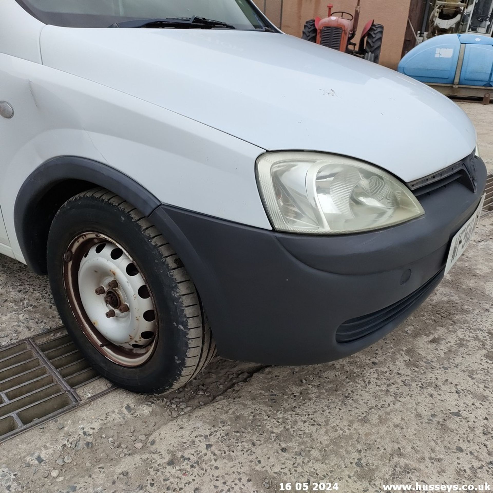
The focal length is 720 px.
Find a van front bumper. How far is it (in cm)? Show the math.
Position in the image: (315, 279)
Opposite edges: (201, 296), (445, 257)
Apparent span = sqrt((445 - 201)^2 + (296 - 257)^2) = 247 px
True span: about 56.9 cm
Depth = focal length * true span / apparent span = 720 * 56.9 / 247 = 165.9 cm
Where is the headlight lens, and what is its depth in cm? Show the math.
Position in the image: (331, 195)
Opposite edges: (258, 181), (422, 208)
Apparent span = sqrt((422 - 258)^2 + (208 - 181)^2) = 166 px
True span: about 37.4 cm
Depth = focal length * true span / apparent span = 720 * 37.4 / 166 = 162.2 cm
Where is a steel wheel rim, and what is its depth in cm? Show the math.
Position in the image: (96, 306)
Opposite edges: (80, 234), (140, 364)
Apparent span = sqrt((140 - 80)^2 + (364 - 234)^2) = 143 px
True span: about 38.1 cm
Depth = focal length * true span / apparent span = 720 * 38.1 / 143 = 191.8 cm
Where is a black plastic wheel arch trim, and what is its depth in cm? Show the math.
Position in the image: (45, 210)
Opposite edges: (15, 224), (124, 173)
Apparent span = sqrt((124 - 15)^2 + (224 - 173)^2) = 120 px
True span: about 31.3 cm
Depth = focal length * true span / apparent span = 720 * 31.3 / 120 = 187.8 cm
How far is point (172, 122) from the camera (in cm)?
163.7
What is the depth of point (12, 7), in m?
1.911
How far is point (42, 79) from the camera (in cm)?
180.9
